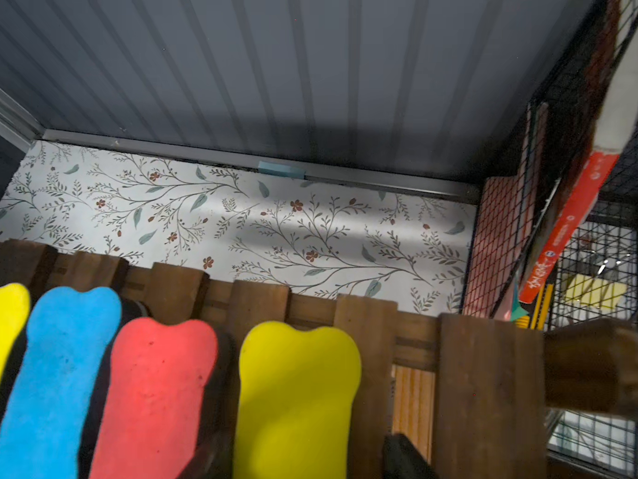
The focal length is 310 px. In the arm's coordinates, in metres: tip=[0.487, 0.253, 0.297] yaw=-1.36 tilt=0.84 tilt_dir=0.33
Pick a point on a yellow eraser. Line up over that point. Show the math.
Yellow eraser: pixel (293, 408)
Going straight down, the gripper lands at: (312, 449)
Gap right in the image ≈ -0.004 m
Gap up in the image ≈ 0.011 m
Image right, in the arm's axes = (cos(yaw), sin(yaw)) = (cos(-1.36), sin(-1.36)) = (0.209, -0.978)
Image up, in the arm's axes = (-sin(yaw), cos(yaw)) = (0.978, 0.209)
Move = gap right · image right + gap up · image up = -0.004 · (0.209, -0.978) + 0.011 · (0.978, 0.209) = (0.010, 0.006) m
Goal = tip + move = (0.487, 0.253) + (0.010, 0.006) = (0.497, 0.259) m
Length of the move = √(0.010² + 0.006²) = 0.012 m
Lined up to begin with (within 0.02 m)? 0.012 < 0.02, so yes
